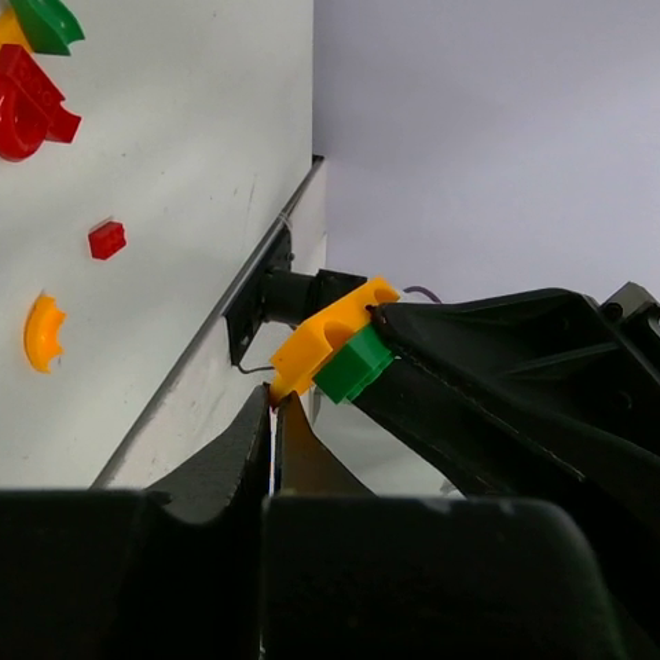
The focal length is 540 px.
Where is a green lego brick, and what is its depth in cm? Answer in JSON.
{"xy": [360, 360], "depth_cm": 13.1}
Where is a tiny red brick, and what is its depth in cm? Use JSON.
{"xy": [107, 239], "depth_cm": 33.2}
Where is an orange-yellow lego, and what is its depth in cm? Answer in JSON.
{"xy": [327, 330], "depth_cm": 13.1}
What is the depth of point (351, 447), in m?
1.411
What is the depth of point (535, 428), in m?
0.137
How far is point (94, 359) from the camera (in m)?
0.357
